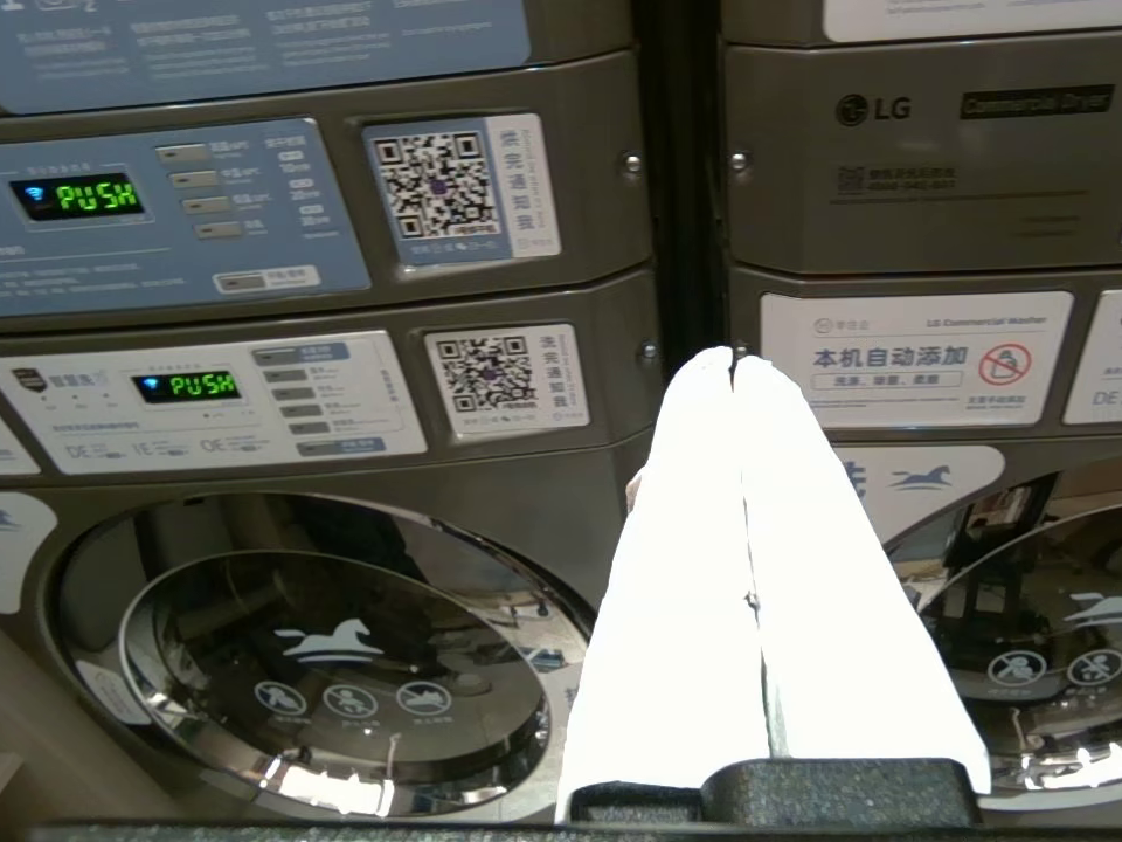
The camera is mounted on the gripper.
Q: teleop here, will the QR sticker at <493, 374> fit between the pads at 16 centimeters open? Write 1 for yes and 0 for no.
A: 1
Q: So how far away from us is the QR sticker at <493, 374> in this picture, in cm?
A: About 54.5 centimeters from the camera.
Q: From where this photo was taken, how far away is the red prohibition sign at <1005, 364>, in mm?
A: It's 521 millimeters away.
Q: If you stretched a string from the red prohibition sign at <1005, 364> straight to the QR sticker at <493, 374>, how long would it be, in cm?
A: Close to 35.3 centimeters.
